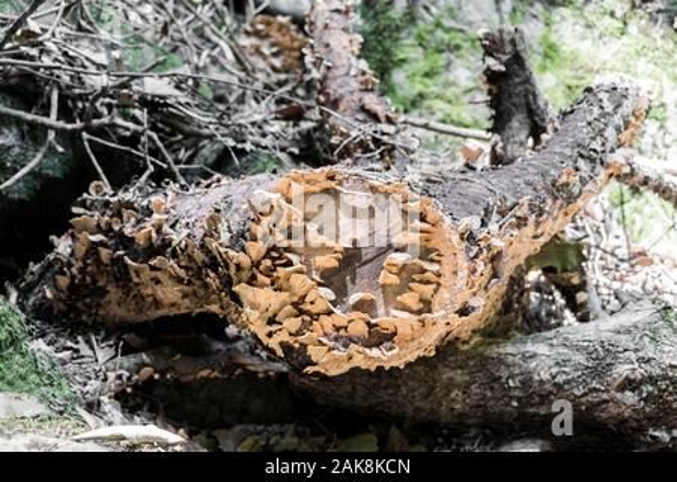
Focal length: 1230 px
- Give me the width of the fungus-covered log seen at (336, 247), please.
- Approximately 0.26 m.
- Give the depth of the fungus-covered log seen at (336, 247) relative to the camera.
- Approximately 1.58 m.
